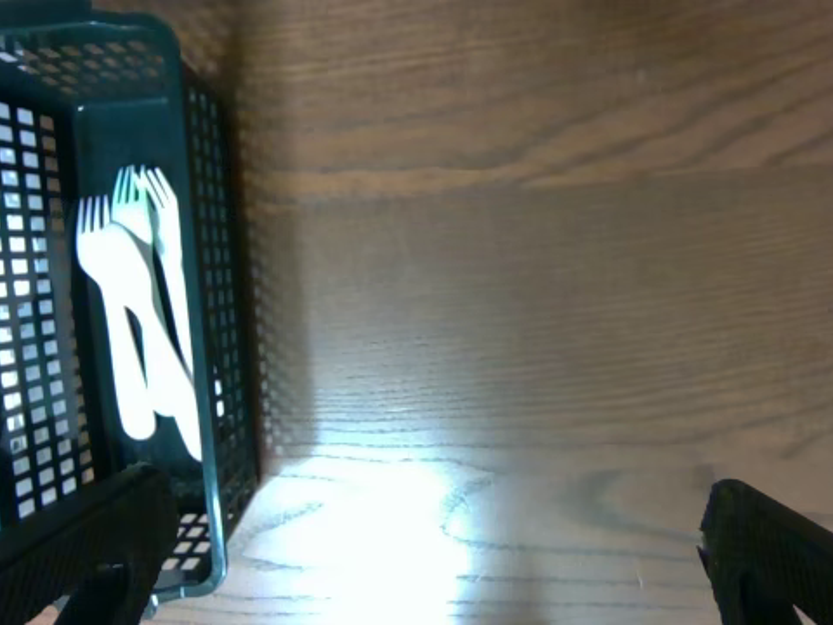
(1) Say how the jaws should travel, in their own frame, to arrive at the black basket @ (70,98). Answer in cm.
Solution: left by 22.1, up by 4.8, forward by 28.6
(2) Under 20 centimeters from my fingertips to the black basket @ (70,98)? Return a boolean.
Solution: false
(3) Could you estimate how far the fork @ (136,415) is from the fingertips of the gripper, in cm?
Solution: 33.2
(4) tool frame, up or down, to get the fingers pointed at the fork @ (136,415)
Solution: down
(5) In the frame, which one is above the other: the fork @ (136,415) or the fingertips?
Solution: the fork @ (136,415)
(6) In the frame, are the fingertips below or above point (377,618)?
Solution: above
